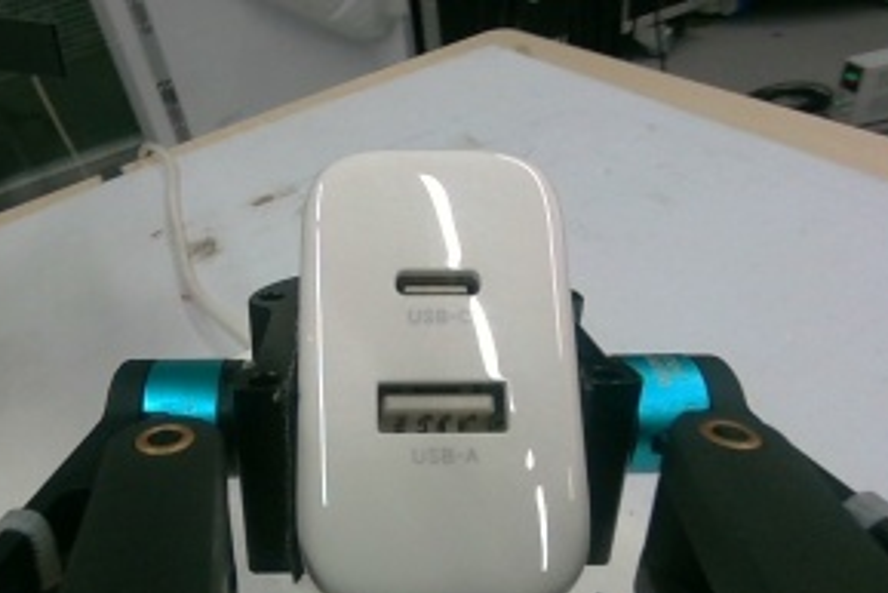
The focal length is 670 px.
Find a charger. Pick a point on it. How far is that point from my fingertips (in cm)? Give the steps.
Where the fingertips would meet: pixel (408, 406), depth ~ 11.2 cm
Charger: pixel (447, 404), depth ~ 8.5 cm
Forward = object depth - fingertip depth = 8.5 - 11.2 = -2.7 cm
Right of the fingertips ~ 0.3 cm
Down from the fingertips ~ -0.2 cm
Distance = sqrt(forward**2 + right**2 + down**2) = sqrt((-2.7)**2 + 0.3**2 + (-0.2)**2) = 2.7 cm
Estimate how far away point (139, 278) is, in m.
0.44
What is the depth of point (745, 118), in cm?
44.8
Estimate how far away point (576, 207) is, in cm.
39.3
